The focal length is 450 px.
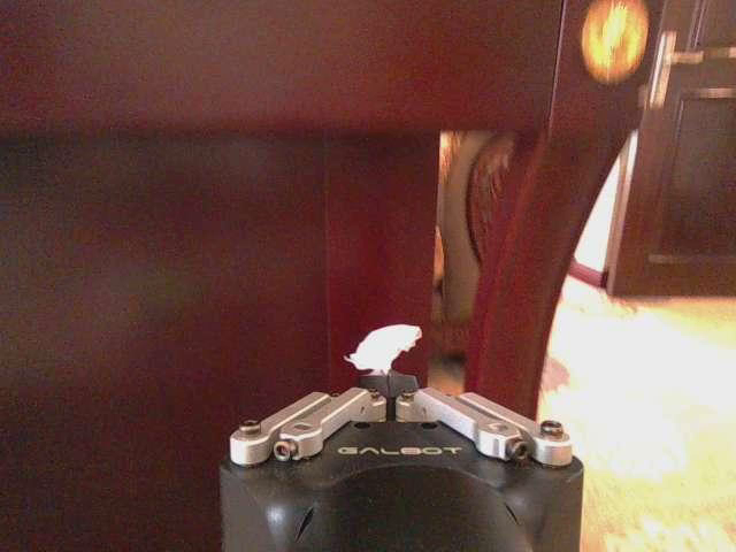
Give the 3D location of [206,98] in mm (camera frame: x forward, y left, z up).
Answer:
(252, 88, 102)

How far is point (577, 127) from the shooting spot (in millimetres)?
307

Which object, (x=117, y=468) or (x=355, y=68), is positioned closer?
(x=355, y=68)

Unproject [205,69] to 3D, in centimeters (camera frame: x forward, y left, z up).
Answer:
(24.7, 8.7, 11.6)

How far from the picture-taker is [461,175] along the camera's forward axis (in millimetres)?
1103

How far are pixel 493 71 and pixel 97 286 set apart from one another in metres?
0.57

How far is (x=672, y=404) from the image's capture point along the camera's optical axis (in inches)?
44.90

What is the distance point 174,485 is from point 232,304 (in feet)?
1.08

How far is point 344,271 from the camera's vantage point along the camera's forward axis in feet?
2.42

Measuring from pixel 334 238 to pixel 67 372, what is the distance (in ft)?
1.44

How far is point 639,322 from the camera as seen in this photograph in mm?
1644

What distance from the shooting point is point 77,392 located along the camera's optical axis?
0.67m

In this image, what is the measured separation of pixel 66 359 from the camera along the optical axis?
64.0 cm

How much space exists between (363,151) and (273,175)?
0.462 ft

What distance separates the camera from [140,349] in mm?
700

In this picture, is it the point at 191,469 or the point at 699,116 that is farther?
the point at 699,116

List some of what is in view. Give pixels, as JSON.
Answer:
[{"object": "white paper wad", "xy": [385, 343]}]

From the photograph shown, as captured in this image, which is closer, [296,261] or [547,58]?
[547,58]
